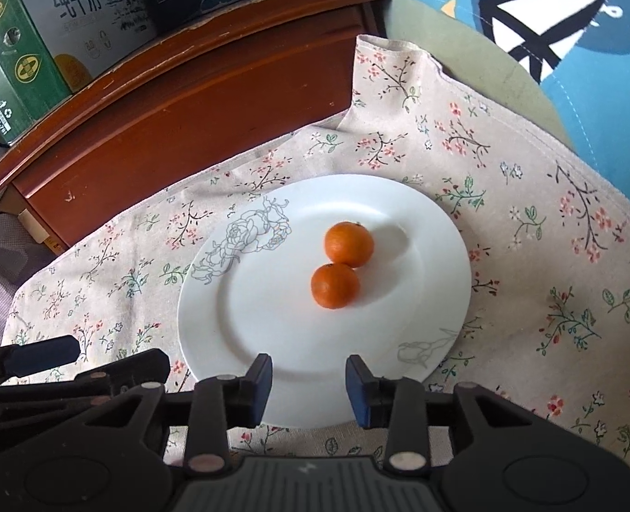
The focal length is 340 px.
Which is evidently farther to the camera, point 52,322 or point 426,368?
point 52,322

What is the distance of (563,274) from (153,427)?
0.694 ft

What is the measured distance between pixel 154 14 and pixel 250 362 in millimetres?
565

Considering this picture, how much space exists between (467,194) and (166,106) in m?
0.288

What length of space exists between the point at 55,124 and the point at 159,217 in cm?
15.8

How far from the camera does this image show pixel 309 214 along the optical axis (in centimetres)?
28.2

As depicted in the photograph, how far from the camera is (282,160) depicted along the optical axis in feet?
1.149

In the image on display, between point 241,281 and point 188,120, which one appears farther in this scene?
point 188,120

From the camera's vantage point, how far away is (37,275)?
0.363m

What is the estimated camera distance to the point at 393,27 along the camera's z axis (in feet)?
0.923

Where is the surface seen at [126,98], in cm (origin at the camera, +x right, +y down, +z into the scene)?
(-18.2, -15.9, 27.5)

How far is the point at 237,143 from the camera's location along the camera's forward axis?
35.3cm

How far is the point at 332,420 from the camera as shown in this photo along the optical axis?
16.2cm

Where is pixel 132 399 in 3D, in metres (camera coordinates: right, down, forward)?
(-0.049, 0.038, 0.076)

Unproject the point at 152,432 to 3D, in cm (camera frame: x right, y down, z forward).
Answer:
(-3.7, 4.0, 6.4)

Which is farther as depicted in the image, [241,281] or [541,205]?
[241,281]

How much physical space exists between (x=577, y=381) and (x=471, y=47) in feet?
0.716

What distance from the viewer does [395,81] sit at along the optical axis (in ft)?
0.904

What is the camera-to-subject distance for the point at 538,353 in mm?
163

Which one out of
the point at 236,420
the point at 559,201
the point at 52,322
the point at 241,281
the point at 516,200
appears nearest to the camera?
the point at 236,420

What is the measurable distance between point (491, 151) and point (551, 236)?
0.072 metres

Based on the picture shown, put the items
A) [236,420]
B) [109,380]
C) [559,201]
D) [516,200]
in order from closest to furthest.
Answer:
[236,420], [109,380], [559,201], [516,200]

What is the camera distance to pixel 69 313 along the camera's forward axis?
0.304 m
